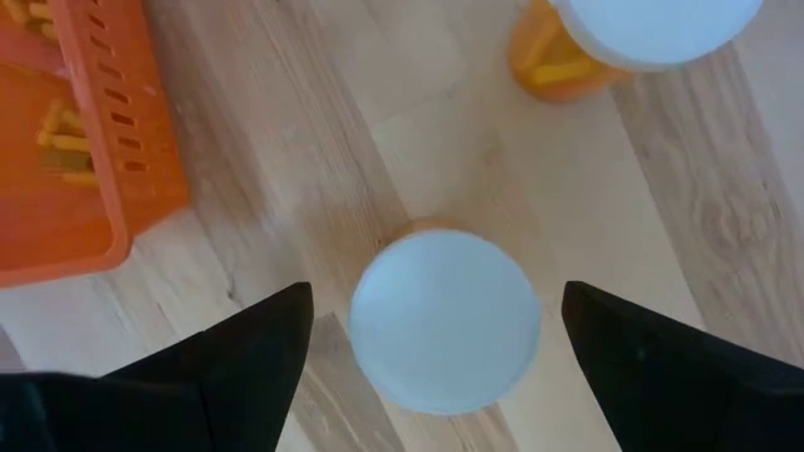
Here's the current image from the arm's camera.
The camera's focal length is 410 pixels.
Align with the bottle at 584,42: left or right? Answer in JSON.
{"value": "right"}
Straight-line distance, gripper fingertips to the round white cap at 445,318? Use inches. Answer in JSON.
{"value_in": 0.6}
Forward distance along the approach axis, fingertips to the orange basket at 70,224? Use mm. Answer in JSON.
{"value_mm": 53}
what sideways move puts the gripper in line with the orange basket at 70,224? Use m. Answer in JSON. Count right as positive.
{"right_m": -0.143}
